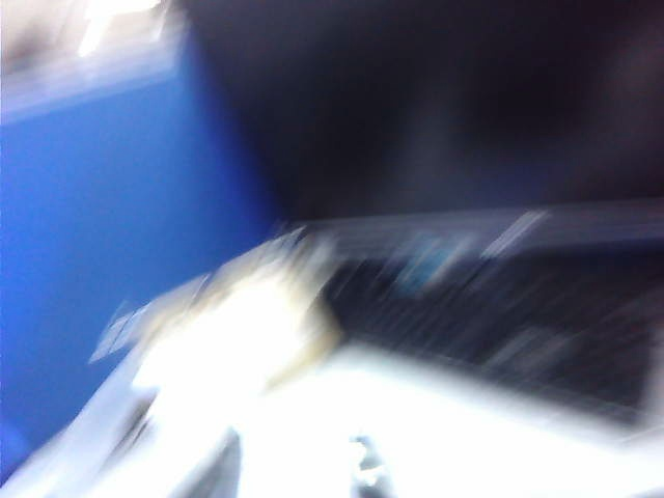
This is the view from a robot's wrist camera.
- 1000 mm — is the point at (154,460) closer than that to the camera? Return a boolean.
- true
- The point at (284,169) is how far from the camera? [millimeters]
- approximately 576 mm
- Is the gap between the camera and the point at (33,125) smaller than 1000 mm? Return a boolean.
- true
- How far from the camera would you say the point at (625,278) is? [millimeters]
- approximately 443 mm
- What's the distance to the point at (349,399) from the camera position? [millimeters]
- approximately 511 mm
